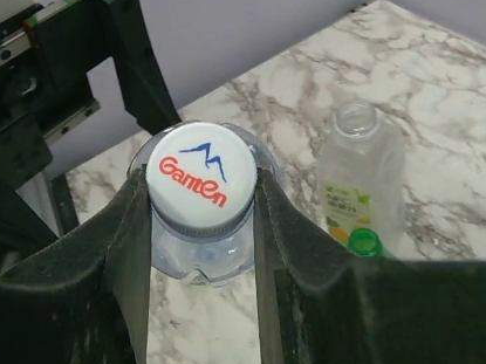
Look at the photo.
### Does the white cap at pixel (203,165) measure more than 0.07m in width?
No.

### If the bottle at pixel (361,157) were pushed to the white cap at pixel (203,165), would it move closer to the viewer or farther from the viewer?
closer

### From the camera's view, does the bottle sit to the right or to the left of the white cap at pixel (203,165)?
right

